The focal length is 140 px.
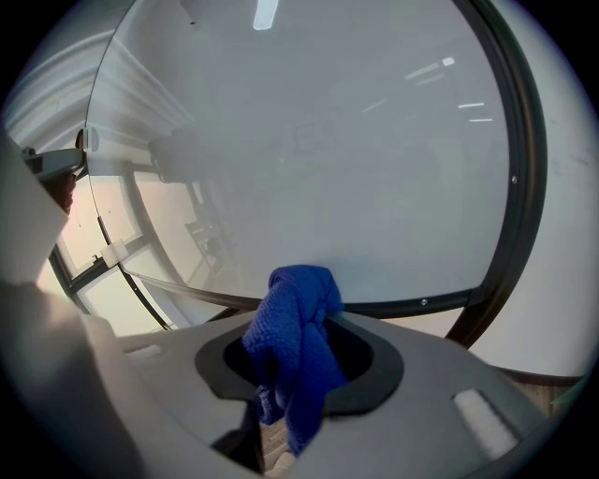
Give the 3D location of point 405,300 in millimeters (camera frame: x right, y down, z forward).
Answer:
(80, 48, 90)

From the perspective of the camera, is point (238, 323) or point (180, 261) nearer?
point (238, 323)

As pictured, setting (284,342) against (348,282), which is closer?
(284,342)

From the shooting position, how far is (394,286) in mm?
91

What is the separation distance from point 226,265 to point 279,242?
69 mm

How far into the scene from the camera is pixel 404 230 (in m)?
0.077

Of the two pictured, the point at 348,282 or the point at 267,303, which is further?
the point at 348,282

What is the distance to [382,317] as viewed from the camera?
95 mm

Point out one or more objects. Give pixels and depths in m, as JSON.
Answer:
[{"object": "blue cloth", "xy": [295, 341], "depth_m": 0.059}]

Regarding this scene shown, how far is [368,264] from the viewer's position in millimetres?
92

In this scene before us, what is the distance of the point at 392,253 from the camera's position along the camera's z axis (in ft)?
0.276

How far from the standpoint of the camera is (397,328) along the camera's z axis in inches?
2.54

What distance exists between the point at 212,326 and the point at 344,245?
3.68 inches

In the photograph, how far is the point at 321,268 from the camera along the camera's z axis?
0.098 meters

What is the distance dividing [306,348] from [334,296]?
0.152ft

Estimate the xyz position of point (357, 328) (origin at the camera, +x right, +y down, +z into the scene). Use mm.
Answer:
(32, 52, 69)

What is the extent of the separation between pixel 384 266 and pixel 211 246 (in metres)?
0.152

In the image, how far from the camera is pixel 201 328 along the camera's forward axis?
6.0cm
